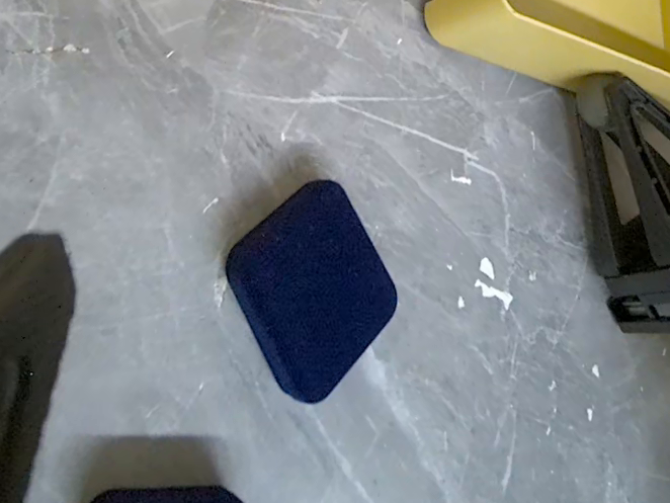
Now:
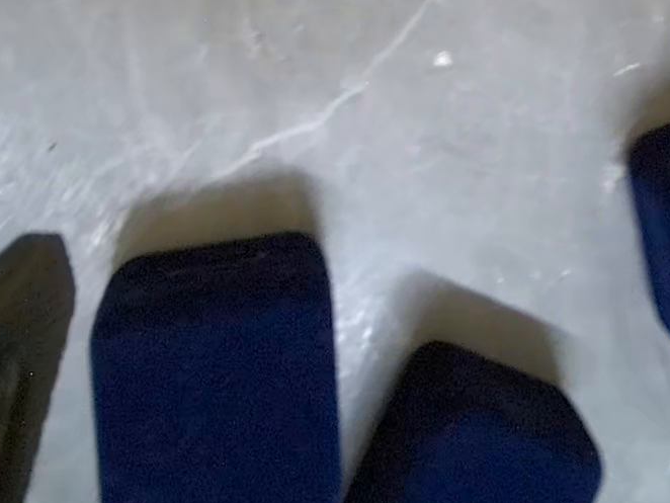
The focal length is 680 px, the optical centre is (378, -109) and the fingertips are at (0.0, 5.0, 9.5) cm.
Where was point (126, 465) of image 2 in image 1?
out of view
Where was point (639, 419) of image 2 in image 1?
[294, 487]
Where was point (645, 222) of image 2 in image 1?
[249, 318]
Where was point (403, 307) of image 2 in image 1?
[65, 480]
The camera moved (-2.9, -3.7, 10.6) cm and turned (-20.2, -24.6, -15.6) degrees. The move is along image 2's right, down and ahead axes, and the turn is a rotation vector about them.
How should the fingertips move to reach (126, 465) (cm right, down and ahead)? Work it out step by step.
In image 1: out of view, so can't triangulate
Estimated depth ≈ 14.4 cm
Right of the camera ≈ -5.4 cm
Down from the camera ≈ 11.4 cm
Offset = (right, down, depth) - fingertips = (-5.4, 11.4, 14.4) - (0.0, 5.0, 9.5) = (-5.4, 6.4, 4.9) cm
Would closing now pinch that exact spot? no
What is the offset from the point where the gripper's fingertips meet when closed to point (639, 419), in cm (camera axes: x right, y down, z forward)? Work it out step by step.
In image 1: (294, 487)
Lens distortion: small
Without the rotation = (294, 487) rotated by (20.2, 24.6, 15.6) degrees = (478, 154)
Disparity in y = 154 - 419 = -265 px
Pixels from centre = 154 - (-109) = 263 px
Depth = (focal length * move down - pixels from centre * move ahead) / disparity = (680 * (-3.7) - 263 * 10.6) / (-265) = (-2516 - 2787.8) / (-265) = -5303.8 / (-265) = 20.0 cm
Right of the camera ≈ 7.7 cm
Down from the camera ≈ 14.6 cm
Offset = (right, down, depth) - fingertips = (7.7, 14.6, 20.0) - (0.0, 5.0, 9.5) = (7.7, 9.6, 10.5) cm
Would closing now pinch that exact spot? no
